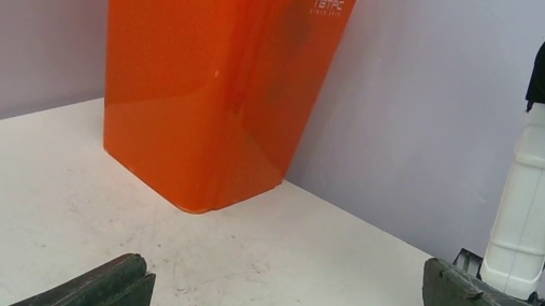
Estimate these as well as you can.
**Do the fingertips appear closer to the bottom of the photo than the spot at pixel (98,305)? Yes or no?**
No.

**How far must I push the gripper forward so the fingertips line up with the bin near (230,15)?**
About 41.0 centimetres, forward only.

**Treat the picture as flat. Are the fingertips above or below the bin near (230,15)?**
In the picture, the fingertips are below the bin near (230,15).

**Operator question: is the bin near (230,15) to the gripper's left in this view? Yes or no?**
Yes

